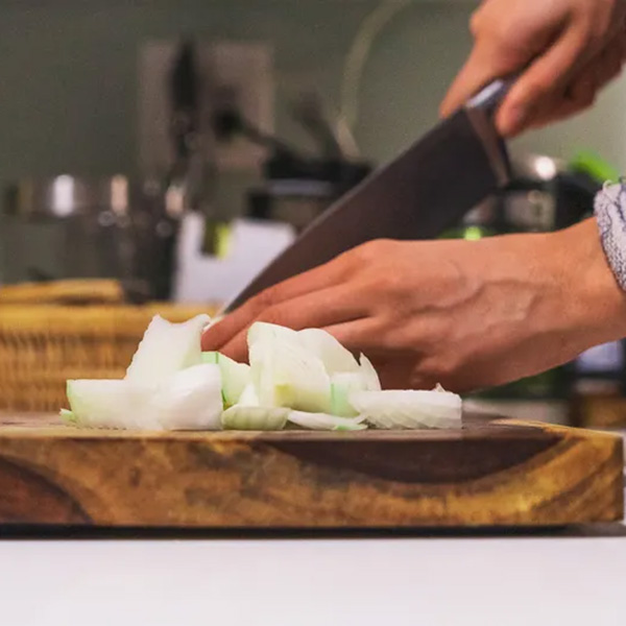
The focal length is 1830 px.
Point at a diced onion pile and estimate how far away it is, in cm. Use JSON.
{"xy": [255, 387], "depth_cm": 79.1}
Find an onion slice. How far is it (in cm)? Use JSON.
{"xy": [409, 408], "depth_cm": 78.6}
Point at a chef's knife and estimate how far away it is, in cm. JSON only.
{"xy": [407, 192], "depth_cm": 107.1}
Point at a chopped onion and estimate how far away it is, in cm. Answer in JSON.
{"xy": [150, 402], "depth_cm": 77.4}
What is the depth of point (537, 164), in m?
1.455
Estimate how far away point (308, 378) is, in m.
0.779
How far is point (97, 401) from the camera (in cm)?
77.9
